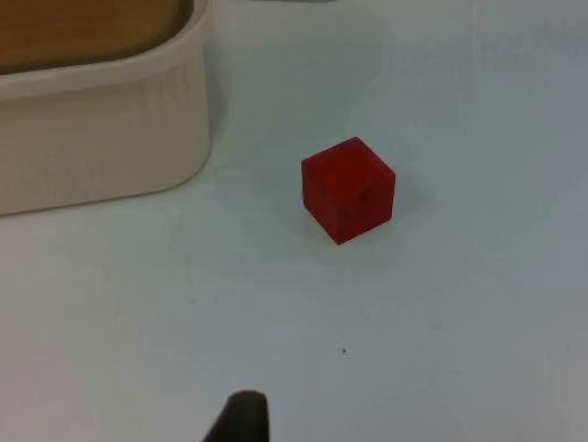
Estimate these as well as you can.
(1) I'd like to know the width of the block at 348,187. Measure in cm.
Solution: 7.0 cm
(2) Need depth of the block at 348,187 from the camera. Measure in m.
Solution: About 0.474 m from the camera.
